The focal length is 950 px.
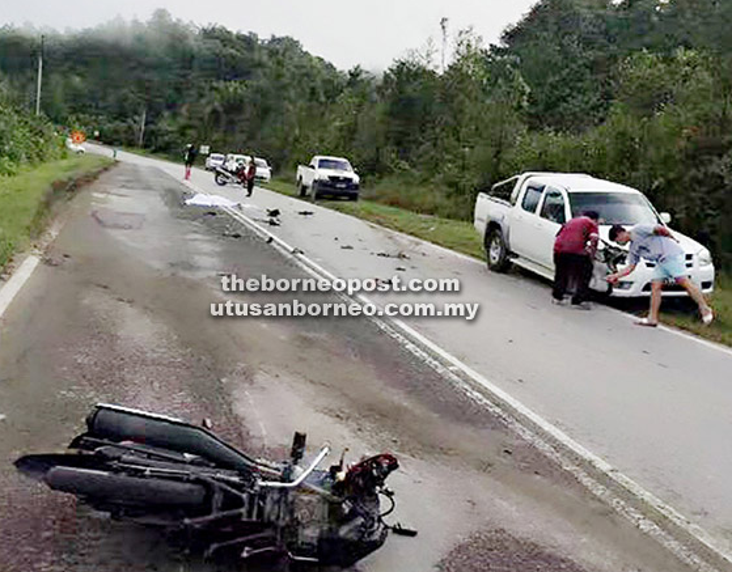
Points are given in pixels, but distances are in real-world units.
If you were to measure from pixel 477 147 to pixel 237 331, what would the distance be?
83.4ft

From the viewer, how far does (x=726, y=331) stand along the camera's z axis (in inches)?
491

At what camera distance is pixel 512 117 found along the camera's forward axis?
110ft

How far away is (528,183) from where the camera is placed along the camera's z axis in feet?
54.2

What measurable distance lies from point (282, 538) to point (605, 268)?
10.4 m

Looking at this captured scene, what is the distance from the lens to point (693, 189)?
19658mm

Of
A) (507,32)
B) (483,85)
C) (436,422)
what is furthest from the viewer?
(507,32)

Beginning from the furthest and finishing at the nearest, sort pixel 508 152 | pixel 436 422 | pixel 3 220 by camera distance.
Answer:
1. pixel 508 152
2. pixel 3 220
3. pixel 436 422

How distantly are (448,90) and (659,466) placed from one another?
41215 millimetres

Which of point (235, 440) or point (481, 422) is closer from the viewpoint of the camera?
point (235, 440)

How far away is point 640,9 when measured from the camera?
56384 millimetres

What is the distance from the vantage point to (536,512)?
539cm

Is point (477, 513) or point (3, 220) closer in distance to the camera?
point (477, 513)

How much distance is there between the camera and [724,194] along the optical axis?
18660 mm

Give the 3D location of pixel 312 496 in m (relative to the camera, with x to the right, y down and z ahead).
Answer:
(-0.25, 0.97, 4.35)

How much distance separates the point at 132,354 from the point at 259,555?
4.08m

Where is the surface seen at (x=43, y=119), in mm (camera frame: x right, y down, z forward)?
(-17202, -8881, 50375)

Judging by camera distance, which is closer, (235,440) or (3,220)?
(235,440)

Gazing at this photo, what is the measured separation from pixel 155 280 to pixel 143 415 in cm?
798

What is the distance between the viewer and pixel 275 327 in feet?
33.3

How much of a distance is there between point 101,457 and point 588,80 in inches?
2077

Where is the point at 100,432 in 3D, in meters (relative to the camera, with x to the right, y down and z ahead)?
(-1.30, 0.72, 4.60)

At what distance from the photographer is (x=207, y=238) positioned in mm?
18412
